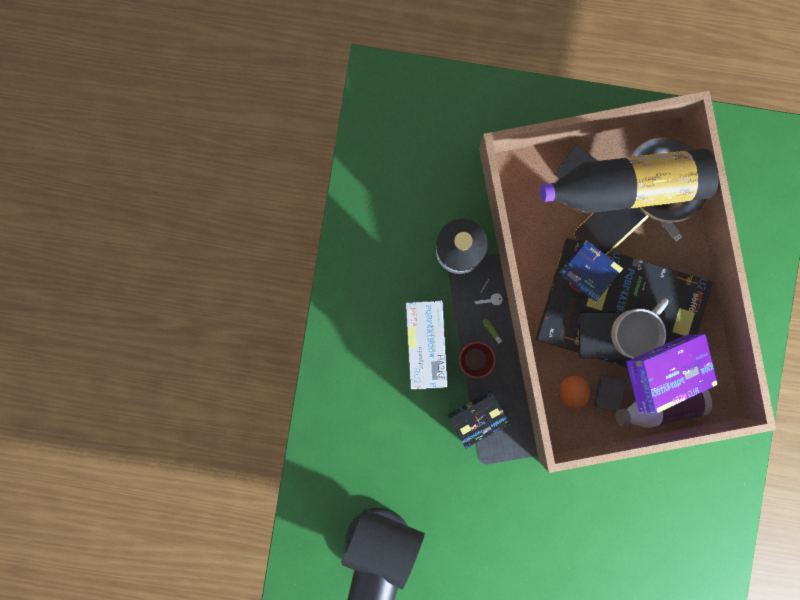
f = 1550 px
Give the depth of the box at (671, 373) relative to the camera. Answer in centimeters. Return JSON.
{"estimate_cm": 268}
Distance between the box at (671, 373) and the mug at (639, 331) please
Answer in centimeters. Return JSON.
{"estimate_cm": 15}
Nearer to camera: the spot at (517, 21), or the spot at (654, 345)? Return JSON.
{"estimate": "spot at (654, 345)"}
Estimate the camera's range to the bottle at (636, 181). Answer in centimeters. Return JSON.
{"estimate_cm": 264}
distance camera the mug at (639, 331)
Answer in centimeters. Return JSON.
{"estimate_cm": 281}
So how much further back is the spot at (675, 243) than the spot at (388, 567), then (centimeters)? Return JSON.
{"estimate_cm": 53}
